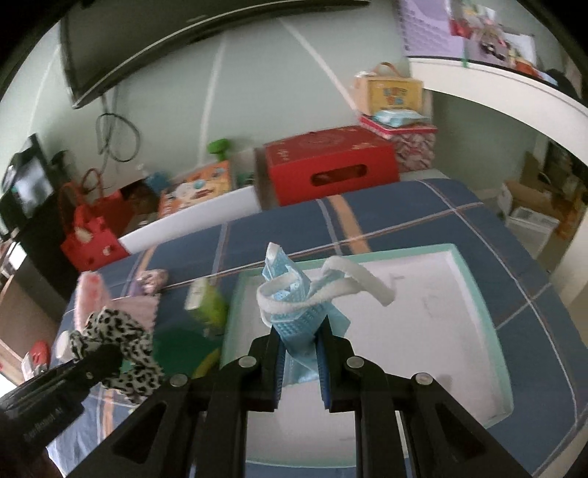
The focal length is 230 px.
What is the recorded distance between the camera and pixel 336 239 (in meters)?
0.348

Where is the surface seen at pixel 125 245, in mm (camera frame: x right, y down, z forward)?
(-474, -37, 491)

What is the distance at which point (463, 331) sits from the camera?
0.653 ft

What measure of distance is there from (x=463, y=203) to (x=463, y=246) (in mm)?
128

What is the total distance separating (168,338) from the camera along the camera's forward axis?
0.702 ft

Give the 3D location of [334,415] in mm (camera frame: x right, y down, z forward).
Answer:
(36, 151, 179)

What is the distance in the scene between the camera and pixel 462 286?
0.758 ft

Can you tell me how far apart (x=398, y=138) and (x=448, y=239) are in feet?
1.294

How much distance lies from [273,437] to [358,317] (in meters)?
0.164

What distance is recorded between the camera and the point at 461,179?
34.26 inches

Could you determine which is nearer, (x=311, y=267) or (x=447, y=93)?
(x=311, y=267)

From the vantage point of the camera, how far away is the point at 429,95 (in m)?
0.506

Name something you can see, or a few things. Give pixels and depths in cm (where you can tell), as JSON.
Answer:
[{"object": "light blue face mask", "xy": [298, 305]}, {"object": "scrunchie", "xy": [136, 349]}, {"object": "green pack", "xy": [206, 305], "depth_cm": 24.2}]

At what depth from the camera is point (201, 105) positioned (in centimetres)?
54.6

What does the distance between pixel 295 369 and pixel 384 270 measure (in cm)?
20.4

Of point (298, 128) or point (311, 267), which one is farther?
point (298, 128)

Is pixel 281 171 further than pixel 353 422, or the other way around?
pixel 281 171

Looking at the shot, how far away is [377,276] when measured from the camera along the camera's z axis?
0.279 meters
